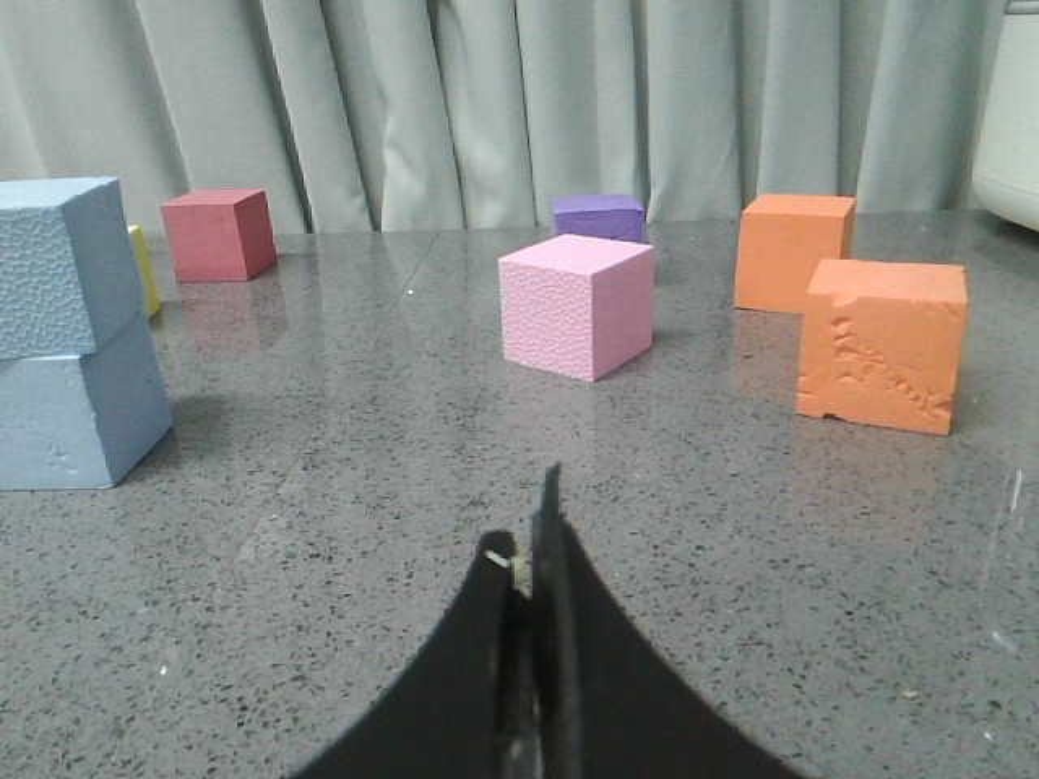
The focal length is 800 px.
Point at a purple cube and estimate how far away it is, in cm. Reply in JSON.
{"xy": [614, 218], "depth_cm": 53.2}
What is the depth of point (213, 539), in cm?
30.1
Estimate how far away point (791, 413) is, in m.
0.372
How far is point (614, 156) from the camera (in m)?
0.734
